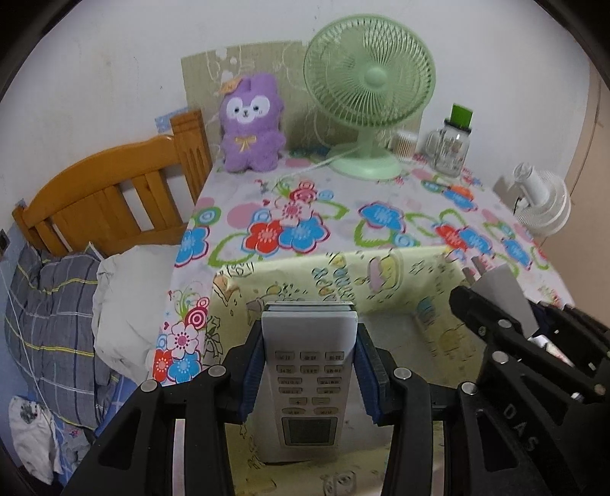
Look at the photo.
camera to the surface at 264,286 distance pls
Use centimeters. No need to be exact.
17 cm.
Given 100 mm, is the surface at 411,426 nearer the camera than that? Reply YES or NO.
YES.
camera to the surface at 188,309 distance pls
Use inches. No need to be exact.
10 in.
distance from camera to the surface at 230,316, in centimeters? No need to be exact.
16 cm.
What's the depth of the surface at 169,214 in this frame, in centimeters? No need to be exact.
58 cm.
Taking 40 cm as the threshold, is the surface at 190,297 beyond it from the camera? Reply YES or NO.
NO.
